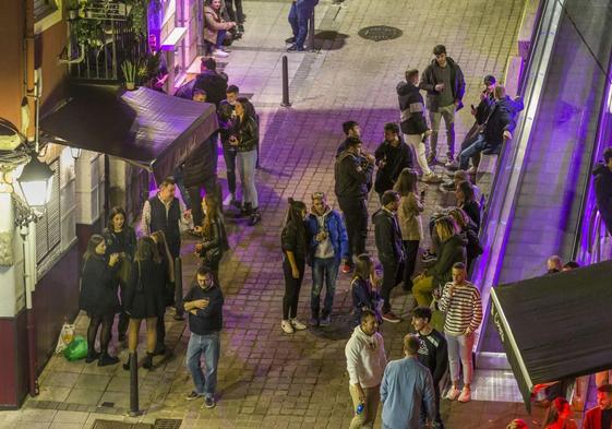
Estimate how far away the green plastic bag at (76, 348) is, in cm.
1998.4
